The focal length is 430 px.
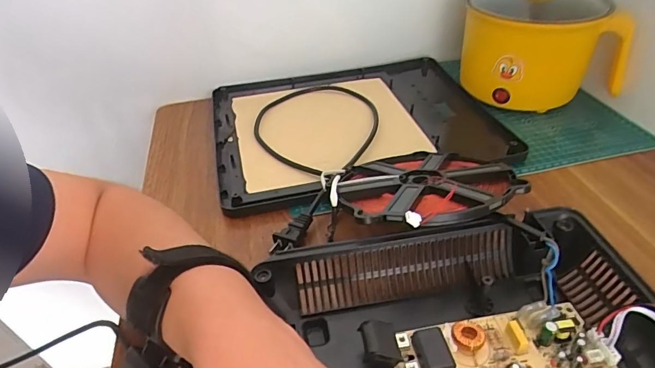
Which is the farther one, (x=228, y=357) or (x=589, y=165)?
(x=589, y=165)

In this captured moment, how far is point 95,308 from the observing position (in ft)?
3.285

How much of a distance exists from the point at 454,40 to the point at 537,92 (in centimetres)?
32.8

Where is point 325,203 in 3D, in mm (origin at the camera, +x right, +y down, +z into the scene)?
(-3, 20, 444)

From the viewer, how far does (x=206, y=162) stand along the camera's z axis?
1.673 feet

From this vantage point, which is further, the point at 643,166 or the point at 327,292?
the point at 643,166

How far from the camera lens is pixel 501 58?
1.730 ft

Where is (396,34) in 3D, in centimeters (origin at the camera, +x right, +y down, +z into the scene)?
(11.6, -25.3, 73.1)

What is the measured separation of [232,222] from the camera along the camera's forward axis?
44.1cm

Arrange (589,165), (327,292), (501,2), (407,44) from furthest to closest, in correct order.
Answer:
1. (407,44)
2. (501,2)
3. (589,165)
4. (327,292)

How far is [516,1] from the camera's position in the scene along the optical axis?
1.844ft

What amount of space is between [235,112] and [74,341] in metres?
0.814

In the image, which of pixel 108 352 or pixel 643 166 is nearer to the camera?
pixel 643 166

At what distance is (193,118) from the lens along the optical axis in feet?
2.007

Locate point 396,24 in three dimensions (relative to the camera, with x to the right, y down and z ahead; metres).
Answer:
(0.112, -0.256, 0.696)

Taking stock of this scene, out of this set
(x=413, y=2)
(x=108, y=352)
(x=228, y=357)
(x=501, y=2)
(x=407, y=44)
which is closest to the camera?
(x=228, y=357)

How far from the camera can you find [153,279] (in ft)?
0.839

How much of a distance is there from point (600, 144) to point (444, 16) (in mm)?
343

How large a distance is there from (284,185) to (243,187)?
0.044m

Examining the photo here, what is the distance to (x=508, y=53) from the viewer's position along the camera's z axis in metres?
0.521

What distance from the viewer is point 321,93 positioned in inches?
24.73

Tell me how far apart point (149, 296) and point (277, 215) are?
19.9 cm

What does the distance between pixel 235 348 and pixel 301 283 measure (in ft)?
0.473
